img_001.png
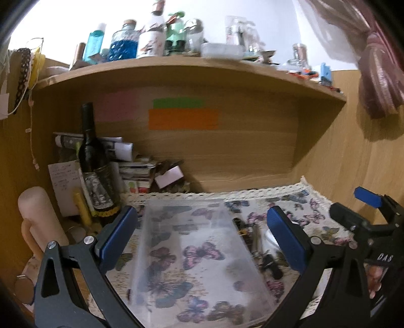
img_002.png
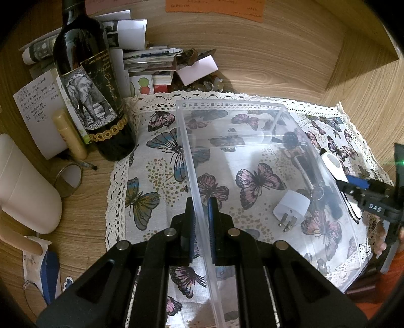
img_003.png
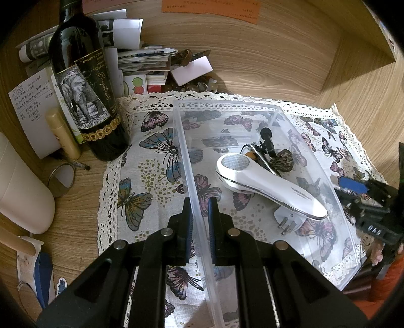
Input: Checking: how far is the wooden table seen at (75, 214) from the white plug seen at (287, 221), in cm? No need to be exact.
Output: Just about 28 cm.
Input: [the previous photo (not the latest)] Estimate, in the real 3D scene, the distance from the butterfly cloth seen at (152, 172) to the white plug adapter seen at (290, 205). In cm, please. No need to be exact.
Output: I get 20 cm.
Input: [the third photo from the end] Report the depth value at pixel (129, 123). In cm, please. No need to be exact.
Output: It's 41 cm away.
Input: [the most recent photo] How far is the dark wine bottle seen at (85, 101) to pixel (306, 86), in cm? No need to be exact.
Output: It's about 57 cm.
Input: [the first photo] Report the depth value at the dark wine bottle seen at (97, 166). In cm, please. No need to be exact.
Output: Estimated at 26 cm.
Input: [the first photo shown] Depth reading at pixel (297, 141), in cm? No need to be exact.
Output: 51 cm from the camera.
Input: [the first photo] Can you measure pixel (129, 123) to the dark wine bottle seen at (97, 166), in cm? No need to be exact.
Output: About 20 cm.
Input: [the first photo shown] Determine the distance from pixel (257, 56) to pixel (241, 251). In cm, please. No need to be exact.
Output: Around 35 cm.
